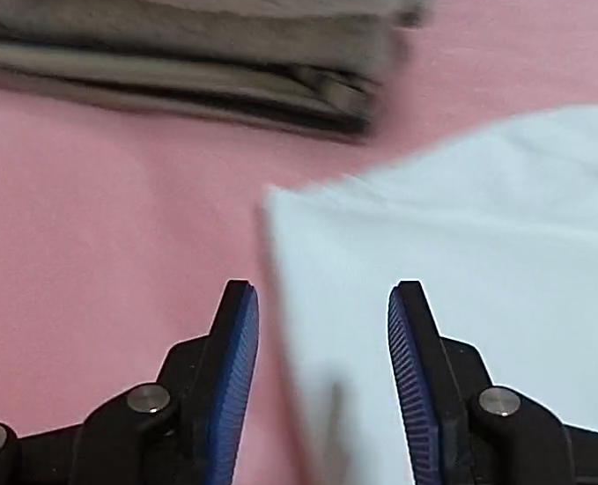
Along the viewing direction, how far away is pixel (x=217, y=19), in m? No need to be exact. 0.19 m
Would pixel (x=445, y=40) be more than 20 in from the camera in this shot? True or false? false
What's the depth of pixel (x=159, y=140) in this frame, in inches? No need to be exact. 8 in
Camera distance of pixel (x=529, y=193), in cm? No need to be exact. 20 cm
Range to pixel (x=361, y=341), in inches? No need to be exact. 7 in
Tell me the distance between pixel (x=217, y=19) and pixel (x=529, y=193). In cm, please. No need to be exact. 14 cm
